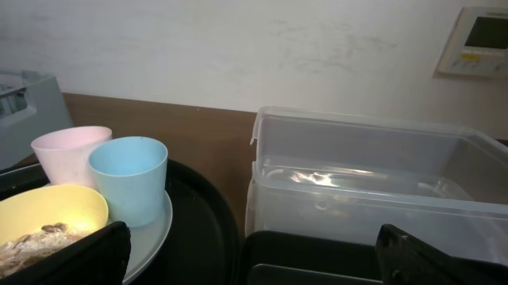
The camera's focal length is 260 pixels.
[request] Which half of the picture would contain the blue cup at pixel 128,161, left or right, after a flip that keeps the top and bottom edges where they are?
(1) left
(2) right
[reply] (2) right
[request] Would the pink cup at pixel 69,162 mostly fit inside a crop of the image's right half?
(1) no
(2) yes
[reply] (1) no
